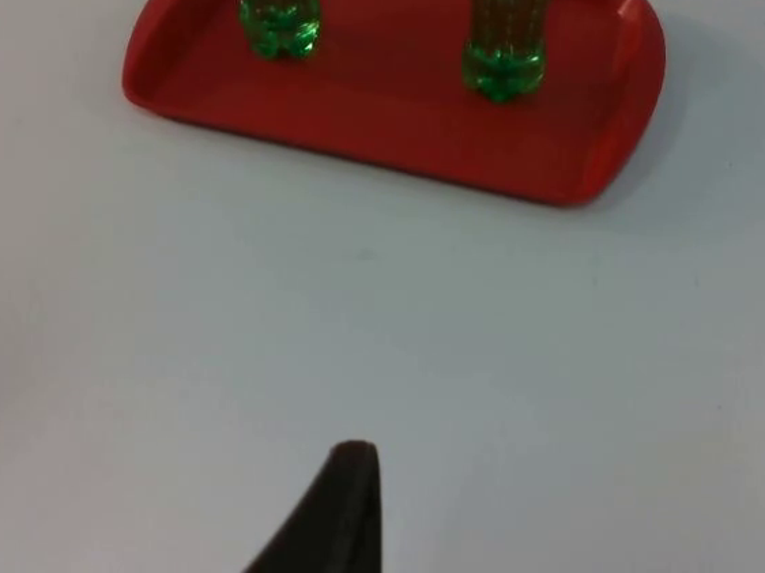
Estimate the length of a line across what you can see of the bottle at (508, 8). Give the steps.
True size ≈ 5.0 cm
Edges: (473, 6), (546, 12)
Size in the image = √((546 − 473)² + (12 − 6)²) = 73 px
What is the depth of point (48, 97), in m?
0.61
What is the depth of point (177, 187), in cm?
54.9
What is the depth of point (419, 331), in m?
0.48
